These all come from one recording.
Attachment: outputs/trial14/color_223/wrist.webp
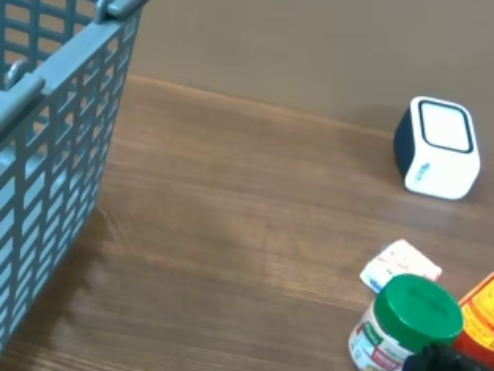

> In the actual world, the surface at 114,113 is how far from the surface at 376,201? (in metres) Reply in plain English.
Around 0.399 m.
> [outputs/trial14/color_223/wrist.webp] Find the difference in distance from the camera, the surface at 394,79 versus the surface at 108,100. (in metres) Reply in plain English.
The gap is 0.430 m.
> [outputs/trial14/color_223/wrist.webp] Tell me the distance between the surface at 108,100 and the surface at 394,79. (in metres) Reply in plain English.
They're about 0.544 m apart.
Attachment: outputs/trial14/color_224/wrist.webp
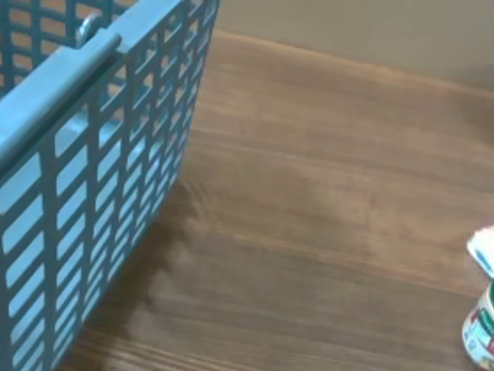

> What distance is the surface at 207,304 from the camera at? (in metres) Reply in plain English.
That's 0.470 m.
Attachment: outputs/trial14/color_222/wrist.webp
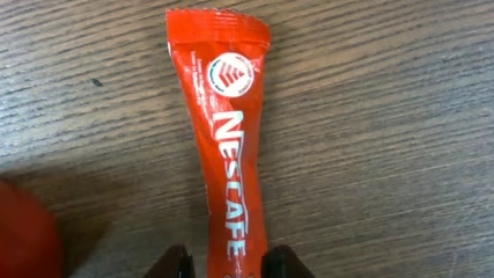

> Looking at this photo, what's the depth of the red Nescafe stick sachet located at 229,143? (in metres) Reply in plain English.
Around 0.115 m.
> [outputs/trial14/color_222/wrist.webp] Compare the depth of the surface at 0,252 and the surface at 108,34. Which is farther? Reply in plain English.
The surface at 108,34 is more distant.
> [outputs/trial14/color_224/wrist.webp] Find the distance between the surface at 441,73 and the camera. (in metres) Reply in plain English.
About 0.798 m from the camera.
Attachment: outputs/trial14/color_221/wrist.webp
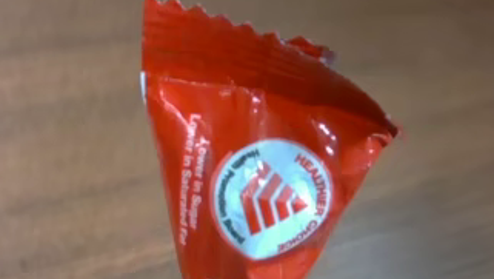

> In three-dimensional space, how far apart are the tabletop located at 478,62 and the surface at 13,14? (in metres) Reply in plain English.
I'd say 0.382 m.
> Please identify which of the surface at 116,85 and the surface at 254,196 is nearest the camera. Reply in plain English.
The surface at 254,196 sits closer.
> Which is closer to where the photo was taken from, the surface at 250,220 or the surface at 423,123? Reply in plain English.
It's the surface at 250,220.
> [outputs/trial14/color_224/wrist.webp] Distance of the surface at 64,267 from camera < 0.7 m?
Yes
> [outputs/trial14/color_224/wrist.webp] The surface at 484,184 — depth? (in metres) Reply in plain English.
I'd estimate 0.640 m.
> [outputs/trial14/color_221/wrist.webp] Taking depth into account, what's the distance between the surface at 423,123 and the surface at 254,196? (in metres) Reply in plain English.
Looks like 0.377 m.
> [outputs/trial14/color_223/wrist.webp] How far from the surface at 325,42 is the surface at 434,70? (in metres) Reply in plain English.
Best guess: 0.166 m.
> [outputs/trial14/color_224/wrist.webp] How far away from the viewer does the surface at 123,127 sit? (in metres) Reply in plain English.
It's roughly 0.300 m from the lens.
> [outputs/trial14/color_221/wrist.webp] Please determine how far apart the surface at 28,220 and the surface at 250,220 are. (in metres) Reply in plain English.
Roughly 0.269 m in a straight line.
